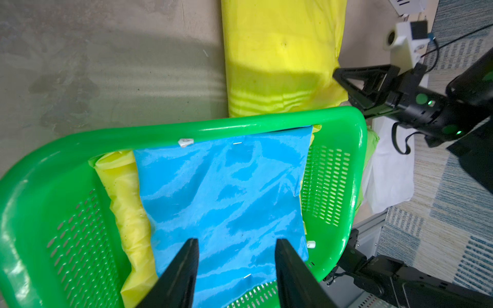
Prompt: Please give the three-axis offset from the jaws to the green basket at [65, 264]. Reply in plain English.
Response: Estimate: 129 mm to the left, 40 mm down and 15 mm forward.

